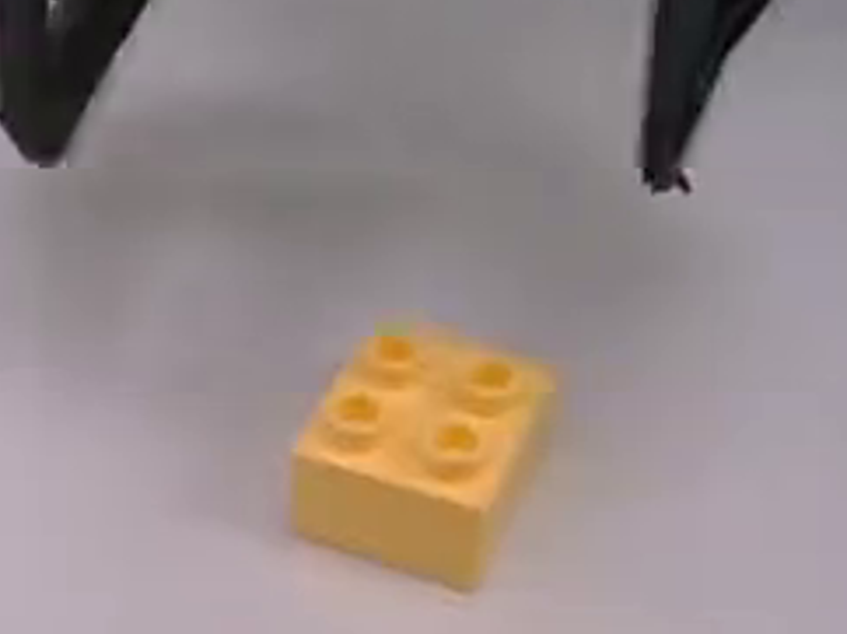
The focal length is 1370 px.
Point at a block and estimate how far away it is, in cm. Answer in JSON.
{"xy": [421, 443], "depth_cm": 21.4}
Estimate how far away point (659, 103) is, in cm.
18.1
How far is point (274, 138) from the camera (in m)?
0.312
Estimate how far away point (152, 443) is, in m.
0.242
